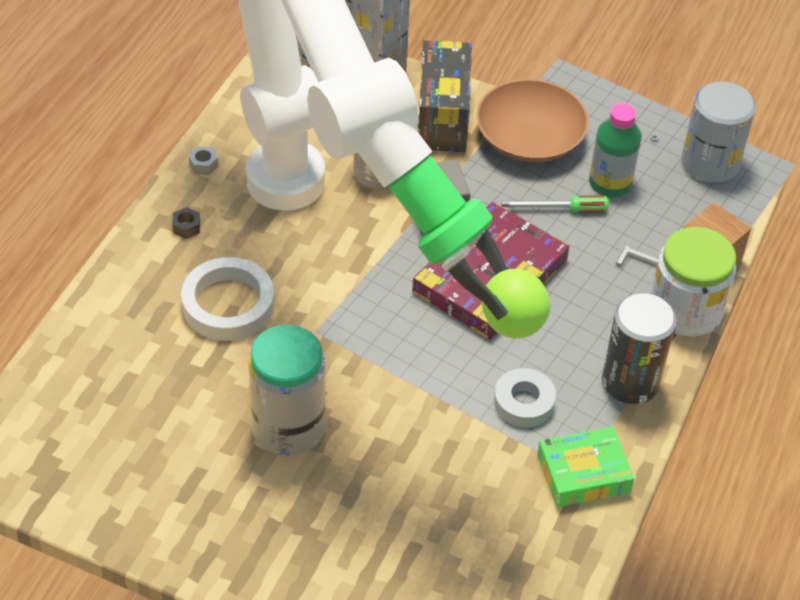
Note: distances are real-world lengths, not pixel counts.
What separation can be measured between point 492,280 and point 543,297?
0.166 feet

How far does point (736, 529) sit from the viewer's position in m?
2.853

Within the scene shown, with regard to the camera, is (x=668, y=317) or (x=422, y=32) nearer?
(x=668, y=317)

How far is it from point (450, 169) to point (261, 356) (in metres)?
0.412

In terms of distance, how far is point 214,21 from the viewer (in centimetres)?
363.3

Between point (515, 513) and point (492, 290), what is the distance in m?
0.318

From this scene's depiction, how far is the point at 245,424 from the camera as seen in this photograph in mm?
1841

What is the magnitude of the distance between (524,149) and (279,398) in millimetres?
561

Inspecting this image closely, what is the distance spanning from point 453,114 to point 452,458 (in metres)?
0.470

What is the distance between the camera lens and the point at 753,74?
3.583 meters

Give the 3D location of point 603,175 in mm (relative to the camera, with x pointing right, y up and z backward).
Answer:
(248, 152, -2054)

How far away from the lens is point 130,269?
197.8 cm

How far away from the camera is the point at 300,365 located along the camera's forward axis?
1.724 metres

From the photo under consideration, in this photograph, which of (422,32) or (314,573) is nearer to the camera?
(314,573)

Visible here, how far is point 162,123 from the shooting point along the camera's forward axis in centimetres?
342.9

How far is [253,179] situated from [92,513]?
1.572 ft

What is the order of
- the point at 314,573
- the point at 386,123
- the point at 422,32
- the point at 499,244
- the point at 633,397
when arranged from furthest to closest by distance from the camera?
1. the point at 422,32
2. the point at 499,244
3. the point at 633,397
4. the point at 314,573
5. the point at 386,123

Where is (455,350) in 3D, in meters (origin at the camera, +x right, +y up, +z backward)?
(0.063, -0.058, -1.916)

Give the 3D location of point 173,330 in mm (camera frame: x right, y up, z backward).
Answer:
(-259, -35, -1922)

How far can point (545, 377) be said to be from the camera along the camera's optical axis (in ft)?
6.142

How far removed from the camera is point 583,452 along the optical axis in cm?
179.8

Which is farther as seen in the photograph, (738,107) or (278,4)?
(738,107)

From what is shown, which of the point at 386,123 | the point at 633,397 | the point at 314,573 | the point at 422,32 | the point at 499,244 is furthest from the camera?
the point at 422,32
